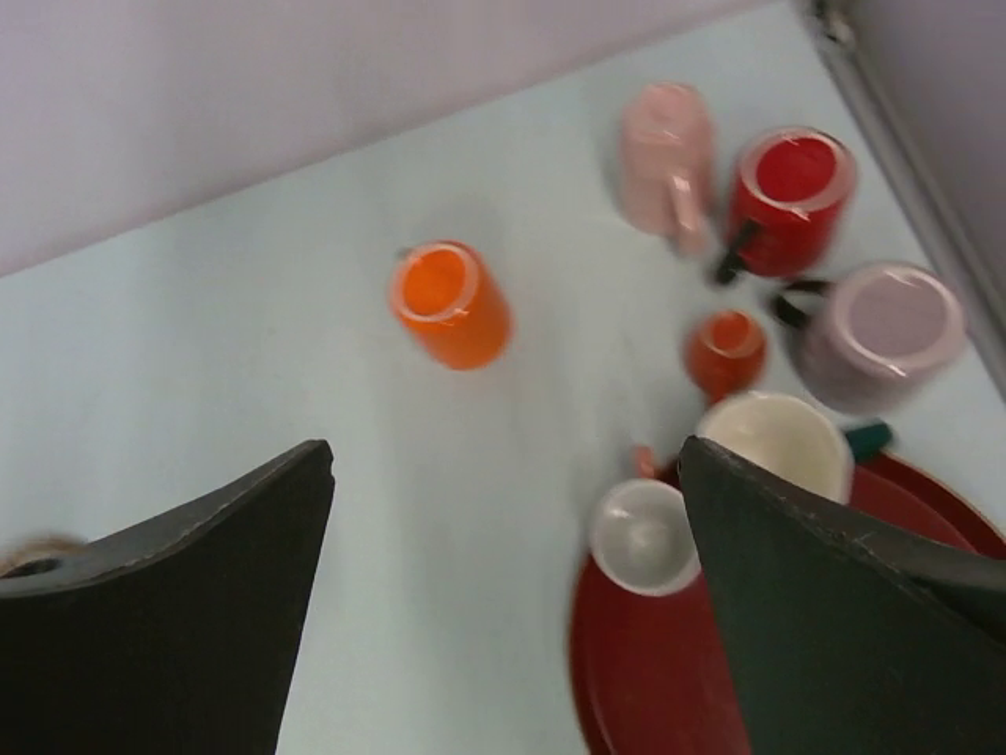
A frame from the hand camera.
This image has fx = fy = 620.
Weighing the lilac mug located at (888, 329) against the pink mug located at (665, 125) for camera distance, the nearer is the lilac mug.
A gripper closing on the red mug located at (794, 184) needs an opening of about 76 millimetres.
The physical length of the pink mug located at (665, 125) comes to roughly 122 millimetres.
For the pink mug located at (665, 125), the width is 71 millimetres.
